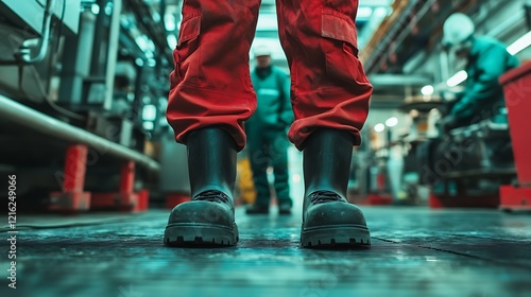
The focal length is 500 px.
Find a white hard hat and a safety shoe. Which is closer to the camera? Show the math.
White hard hat: pixel (457, 29), depth ≈ 309.7 cm
Safety shoe: pixel (329, 193), depth ≈ 101.1 cm
Compare the depths: 101.1 < 309.7
Closer: safety shoe
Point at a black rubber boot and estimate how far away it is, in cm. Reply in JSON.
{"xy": [207, 193], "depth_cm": 100.9}
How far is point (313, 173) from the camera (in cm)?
103.7
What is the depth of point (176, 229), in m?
0.942
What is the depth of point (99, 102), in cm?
203.6
